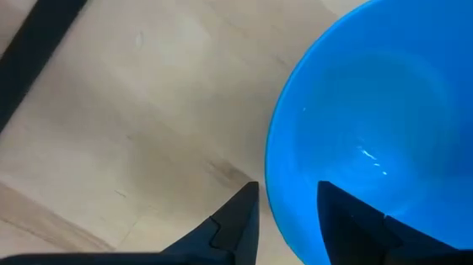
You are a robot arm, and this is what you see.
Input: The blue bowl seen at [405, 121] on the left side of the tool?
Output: no
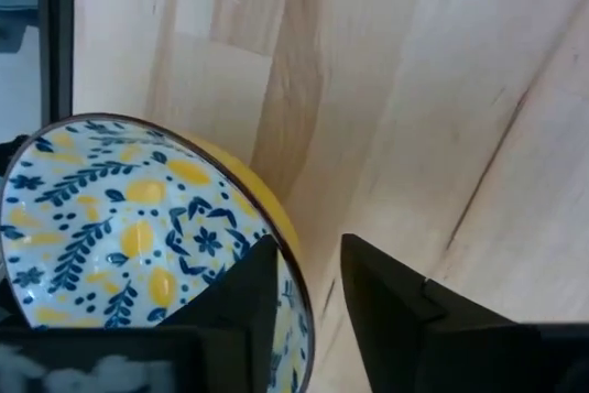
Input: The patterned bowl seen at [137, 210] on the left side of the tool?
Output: yes
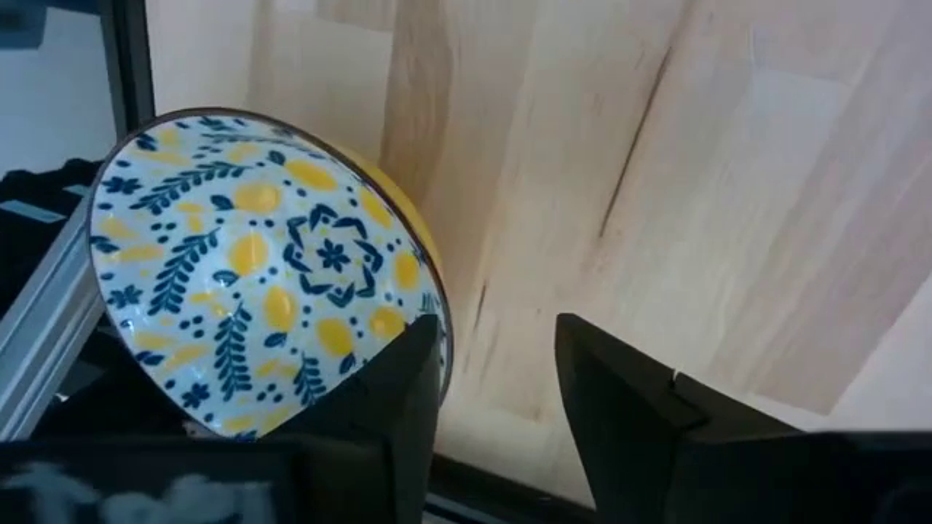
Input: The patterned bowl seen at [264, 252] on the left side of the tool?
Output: yes
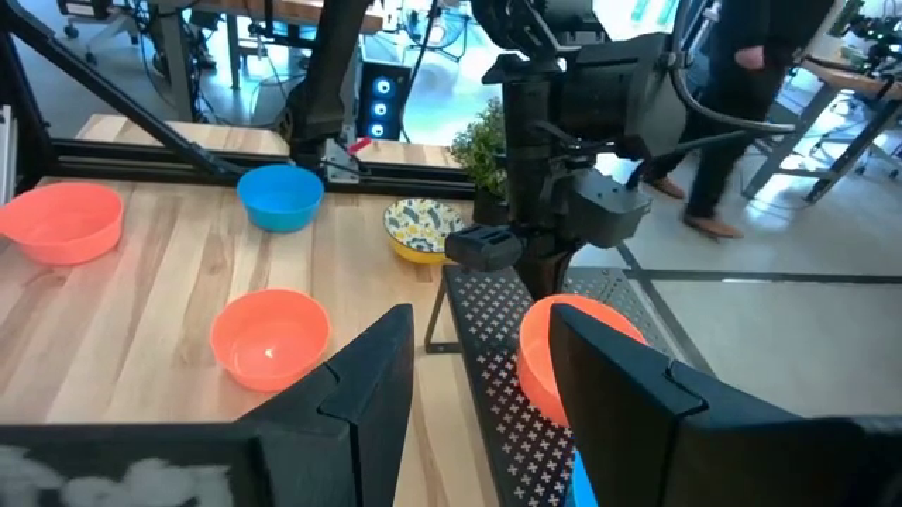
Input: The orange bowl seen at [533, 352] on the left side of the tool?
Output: no
